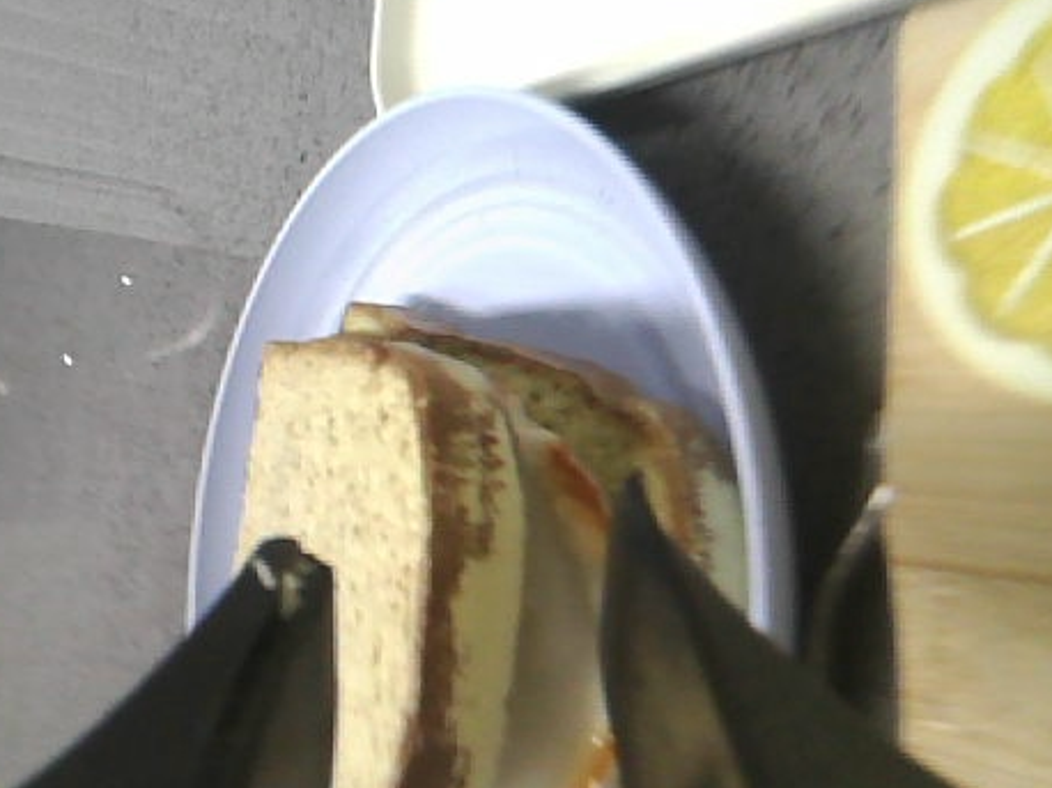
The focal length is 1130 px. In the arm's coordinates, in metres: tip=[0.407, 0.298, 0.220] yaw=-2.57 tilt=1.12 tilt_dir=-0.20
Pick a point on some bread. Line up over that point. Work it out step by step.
Bread: pixel (382, 465)
Spot straight below the gripper: (966, 627)
Offset right in the image ≈ -0.068 m
Offset up in the image ≈ 0.029 m
Image right, in the arm's axes = (cos(yaw), sin(yaw)) = (cos(-2.57), sin(-2.57)) = (-0.841, -0.541)
Image up, in the arm's axes = (-sin(yaw), cos(yaw)) = (0.541, -0.841)
Move = offset right × image right + offset up × image up = -0.068 × (-0.841, -0.541) + 0.029 × (0.541, -0.841) = (0.073, 0.012) m
New position = tip + move = (0.407, 0.298) + (0.073, 0.012) = (0.480, 0.310) m
Distance to move = √(0.073² + 0.012²) = 0.074 m
Already lined up (within 0.02 m)? 0.074 ≥ 0.02, so no
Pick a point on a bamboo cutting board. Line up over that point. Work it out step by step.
Bamboo cutting board: pixel (1034, 518)
Spot straight below the gripper: (966, 627)
Offset right in the image ≈ 0.012 m
Offset up in the image ≈ 0.014 m
Image right, in the arm's axes = (cos(yaw), sin(yaw)) = (cos(-2.57), sin(-2.57)) = (-0.841, -0.541)
Image up, in the arm's axes = (-sin(yaw), cos(yaw)) = (0.541, -0.841)
Move = offset right × image right + offset up × image up = 0.012 × (-0.841, -0.541) + 0.014 × (0.541, -0.841) = (-0.003, -0.018) m
New position = tip + move = (0.407, 0.298) + (-0.003, -0.018) = (0.404, 0.280) m
Distance to move = √((-0.003)² + (-0.018)²) = 0.018 m
Already lined up (within 0.02 m)? 0.018 < 0.02, so yes
